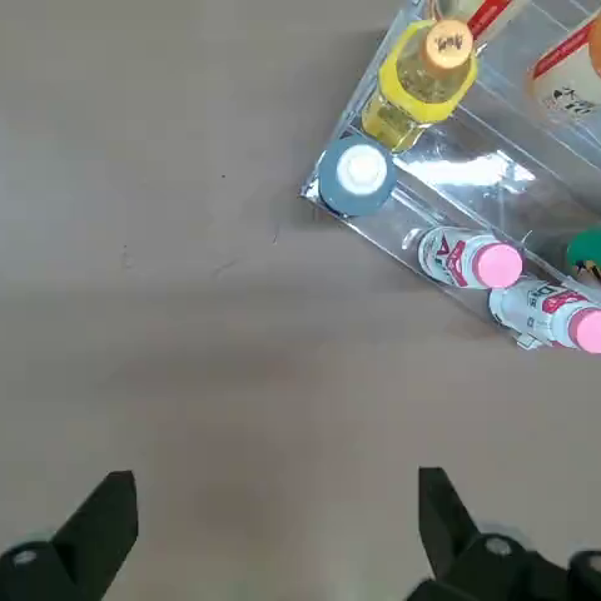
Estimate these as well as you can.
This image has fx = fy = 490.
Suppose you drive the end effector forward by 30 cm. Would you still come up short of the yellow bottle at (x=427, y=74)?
no
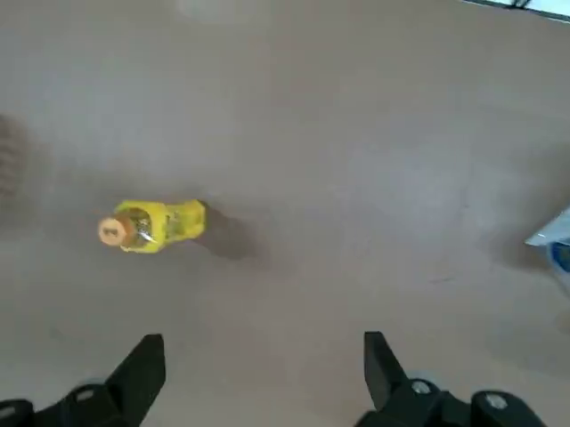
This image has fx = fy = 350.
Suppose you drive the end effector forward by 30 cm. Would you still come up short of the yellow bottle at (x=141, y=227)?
no
